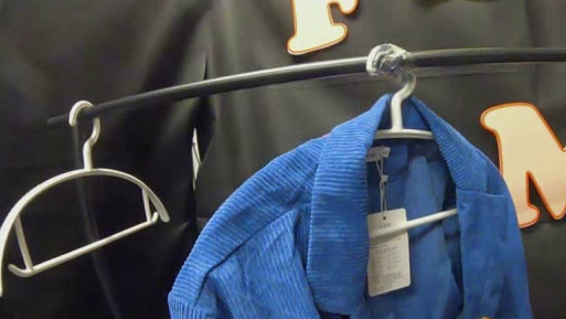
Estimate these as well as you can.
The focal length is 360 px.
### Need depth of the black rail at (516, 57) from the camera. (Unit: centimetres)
26.8cm.

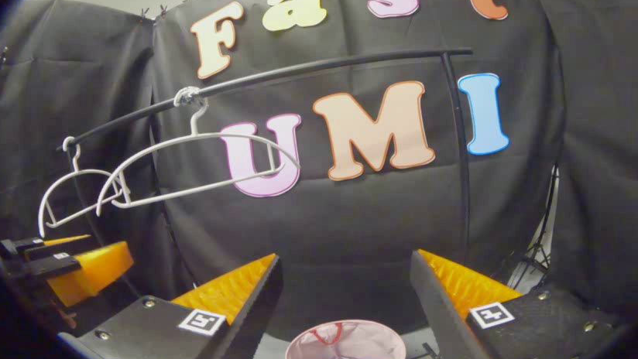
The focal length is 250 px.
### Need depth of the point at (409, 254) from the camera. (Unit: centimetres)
80.8cm.

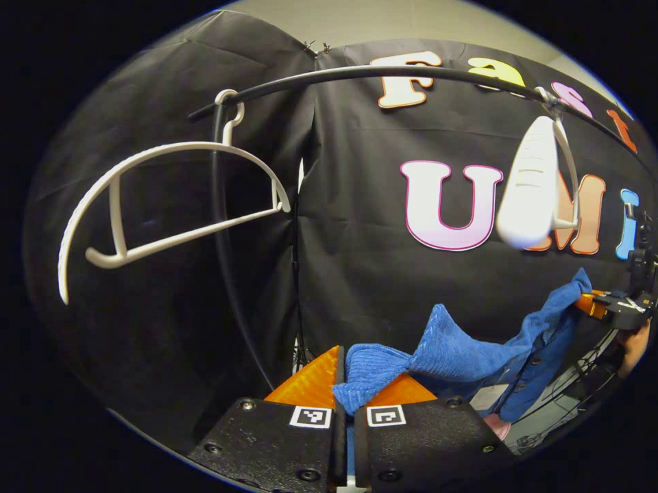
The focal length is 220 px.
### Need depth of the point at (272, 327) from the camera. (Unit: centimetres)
71.5cm.

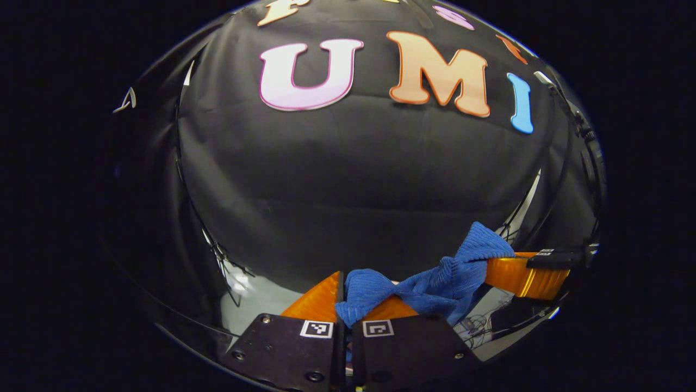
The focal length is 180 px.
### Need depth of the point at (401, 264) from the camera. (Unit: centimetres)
66.1cm.

